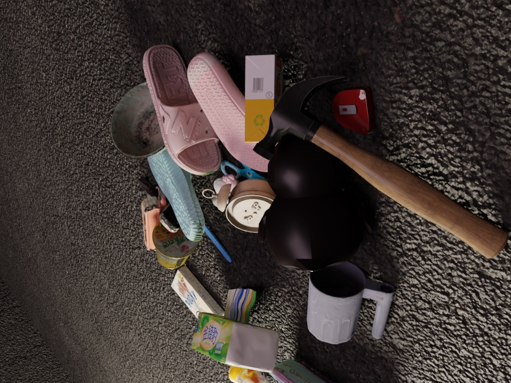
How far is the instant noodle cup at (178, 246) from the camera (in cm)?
106.3
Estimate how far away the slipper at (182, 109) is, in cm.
83.3
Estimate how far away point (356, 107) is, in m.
0.62
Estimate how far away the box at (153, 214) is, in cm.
106.3
